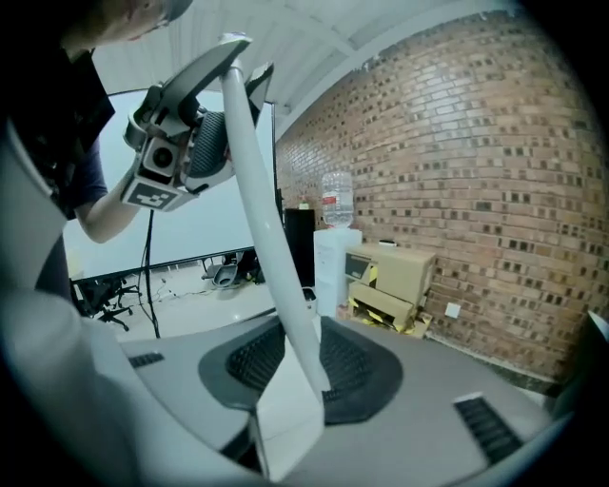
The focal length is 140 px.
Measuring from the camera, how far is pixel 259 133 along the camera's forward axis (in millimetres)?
673

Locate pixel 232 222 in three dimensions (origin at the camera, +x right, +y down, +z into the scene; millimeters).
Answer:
(-352, -99, 672)

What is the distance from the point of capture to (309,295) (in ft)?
4.544

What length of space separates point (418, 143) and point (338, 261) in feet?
3.264

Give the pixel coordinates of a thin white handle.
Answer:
(266,229)

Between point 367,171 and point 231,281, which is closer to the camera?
point 367,171

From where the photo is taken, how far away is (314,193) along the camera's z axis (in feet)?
5.627

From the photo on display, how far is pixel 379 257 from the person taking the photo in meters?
0.765

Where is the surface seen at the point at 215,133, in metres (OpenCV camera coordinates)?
(-0.085, -0.105, 0.106)

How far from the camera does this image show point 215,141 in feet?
0.351

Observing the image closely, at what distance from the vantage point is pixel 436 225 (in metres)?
0.704

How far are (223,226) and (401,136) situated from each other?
128.0 cm

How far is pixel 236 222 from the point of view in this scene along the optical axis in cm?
68.3

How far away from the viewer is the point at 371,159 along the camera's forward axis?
1.004 metres

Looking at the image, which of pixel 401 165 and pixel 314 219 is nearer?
pixel 401 165

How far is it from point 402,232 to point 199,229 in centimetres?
124.2

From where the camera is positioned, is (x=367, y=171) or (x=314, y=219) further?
(x=314, y=219)

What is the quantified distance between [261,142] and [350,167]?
33.43 inches
